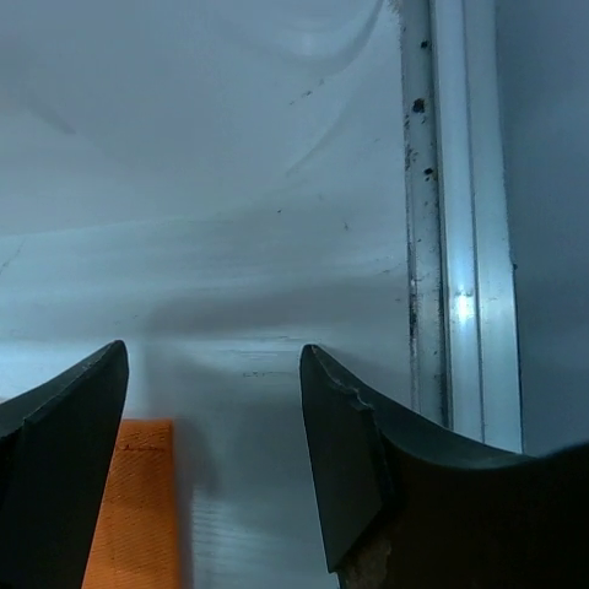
How far is the orange cloth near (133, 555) from my fingertips?
A: 1.5 cm
B: 3.3 cm
C: 7.2 cm
-> C
